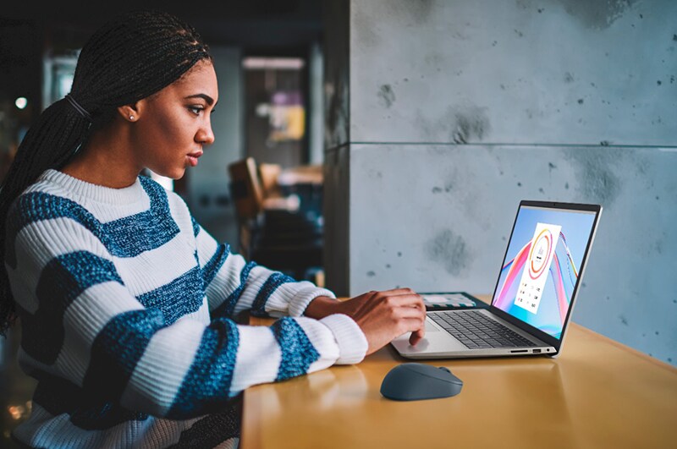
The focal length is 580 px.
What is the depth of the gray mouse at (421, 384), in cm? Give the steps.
Opposite edges: (380, 387), (463, 383)
True size: about 12.1 cm
Apparent size = sqrt((463 - 380)^2 + (387 - 383)^2) = 83 px
Distance = focal length * true size / apparent size = 580 * 12.1 / 83 = 84.6 cm
